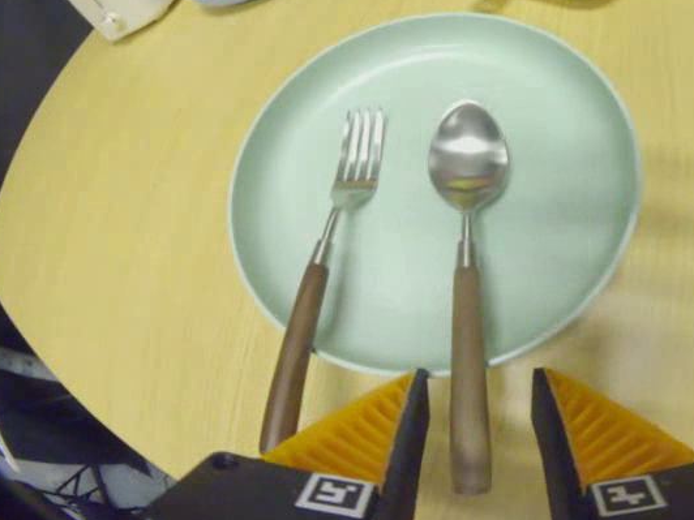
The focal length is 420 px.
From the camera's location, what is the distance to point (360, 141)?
23.1 cm

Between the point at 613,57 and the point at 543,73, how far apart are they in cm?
5.7

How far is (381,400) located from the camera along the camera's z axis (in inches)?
5.36

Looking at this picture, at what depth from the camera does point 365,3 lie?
0.281m

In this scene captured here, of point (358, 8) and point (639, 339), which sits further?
point (358, 8)

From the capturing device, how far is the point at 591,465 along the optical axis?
8.0 centimetres

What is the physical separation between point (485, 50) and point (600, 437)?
23.2 centimetres

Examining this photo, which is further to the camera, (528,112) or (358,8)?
(358,8)

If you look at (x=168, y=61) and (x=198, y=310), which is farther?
(x=168, y=61)

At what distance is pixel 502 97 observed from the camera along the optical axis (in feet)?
0.664

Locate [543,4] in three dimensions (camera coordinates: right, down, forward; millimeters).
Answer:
(123, -204, 217)

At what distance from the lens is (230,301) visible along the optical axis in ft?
0.811

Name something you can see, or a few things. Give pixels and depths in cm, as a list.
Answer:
- fork (325,260): 20.3 cm
- desk (171,207): 28.8 cm
- green plate (549,142): 18.6 cm

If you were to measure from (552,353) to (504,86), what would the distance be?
0.546 ft

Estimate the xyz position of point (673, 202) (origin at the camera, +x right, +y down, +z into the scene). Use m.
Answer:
(0.158, -0.028, 0.159)

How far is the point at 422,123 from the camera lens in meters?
0.220

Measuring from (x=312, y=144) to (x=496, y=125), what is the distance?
0.109 meters

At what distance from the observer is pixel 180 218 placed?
28.2 centimetres
